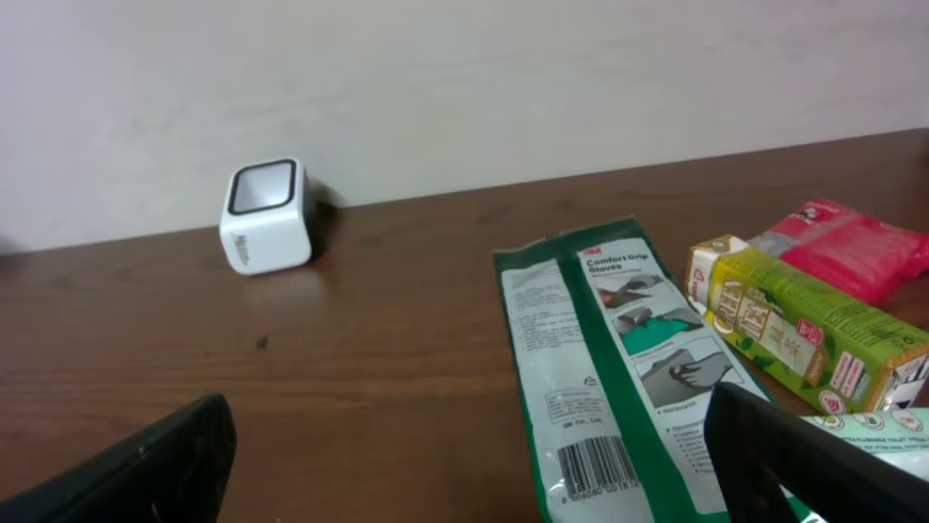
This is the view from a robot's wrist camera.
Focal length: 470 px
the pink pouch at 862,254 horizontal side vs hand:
right
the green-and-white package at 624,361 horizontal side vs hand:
right
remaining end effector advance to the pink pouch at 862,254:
23cm
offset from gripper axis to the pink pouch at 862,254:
28cm to the right, then 6cm down
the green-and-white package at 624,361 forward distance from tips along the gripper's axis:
18cm
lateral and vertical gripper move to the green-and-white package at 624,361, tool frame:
11cm to the right, then 12cm down
